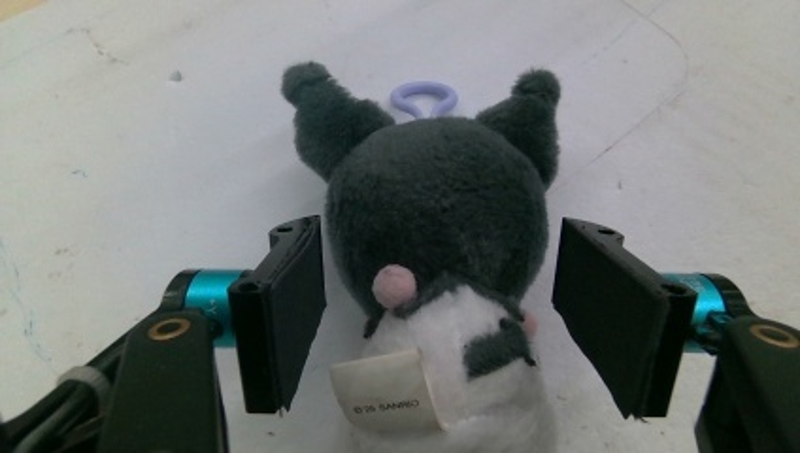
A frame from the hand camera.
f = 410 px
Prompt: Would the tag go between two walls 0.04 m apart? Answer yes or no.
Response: yes

